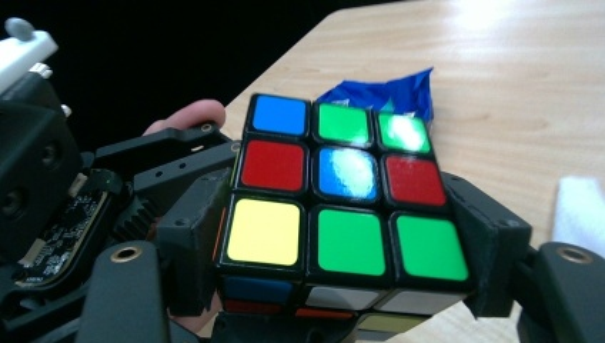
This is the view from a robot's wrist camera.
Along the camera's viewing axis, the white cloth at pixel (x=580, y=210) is 189 mm out.
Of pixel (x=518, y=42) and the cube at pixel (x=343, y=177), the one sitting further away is pixel (x=518, y=42).
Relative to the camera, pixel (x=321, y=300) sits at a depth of 73 mm.
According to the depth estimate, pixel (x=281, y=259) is 66 mm from the camera.
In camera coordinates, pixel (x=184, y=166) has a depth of 129 mm.
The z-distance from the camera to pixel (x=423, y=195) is 81 mm.
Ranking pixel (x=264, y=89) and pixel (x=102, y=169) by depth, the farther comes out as pixel (x=264, y=89).
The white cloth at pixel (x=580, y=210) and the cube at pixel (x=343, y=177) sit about 195 mm from each other.
